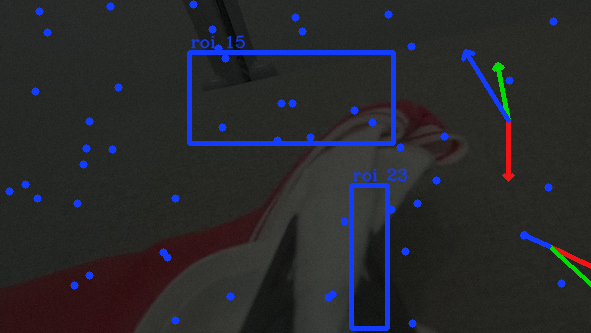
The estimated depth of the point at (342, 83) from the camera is 29.8 centimeters.
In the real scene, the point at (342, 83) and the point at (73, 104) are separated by 52.3 centimeters, point to point.
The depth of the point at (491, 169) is 19.3 centimeters.
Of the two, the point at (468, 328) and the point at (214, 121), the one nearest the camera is the point at (468, 328).
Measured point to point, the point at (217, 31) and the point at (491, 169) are 49.9 centimeters apart.
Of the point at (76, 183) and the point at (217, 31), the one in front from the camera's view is the point at (76, 183).
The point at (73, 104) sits 67.8 centimeters from the camera.
